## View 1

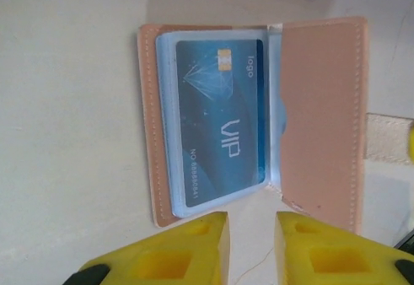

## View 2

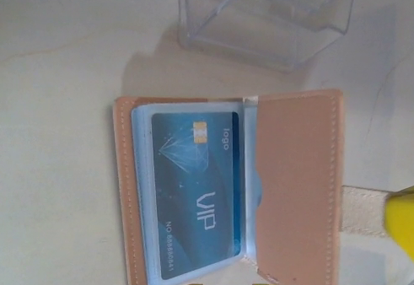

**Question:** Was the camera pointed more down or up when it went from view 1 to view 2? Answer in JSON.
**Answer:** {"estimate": "up"}

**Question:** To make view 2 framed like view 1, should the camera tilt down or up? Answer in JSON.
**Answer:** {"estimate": "down"}

